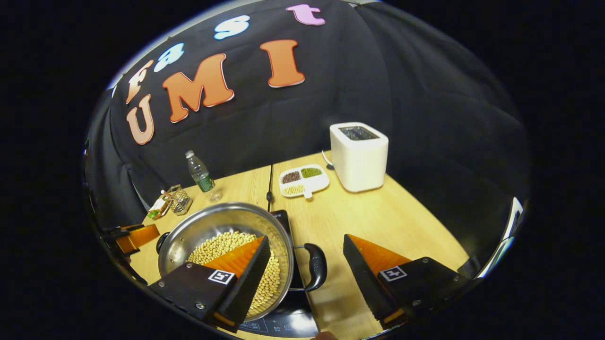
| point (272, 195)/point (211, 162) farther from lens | point (211, 162) |
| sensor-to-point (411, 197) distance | 31.2 cm |
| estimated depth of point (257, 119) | 57.9 cm |
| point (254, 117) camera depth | 57.2 cm |
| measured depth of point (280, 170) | 57.8 cm |
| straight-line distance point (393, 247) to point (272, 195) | 36.5 cm |
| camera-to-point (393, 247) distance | 22.0 cm |
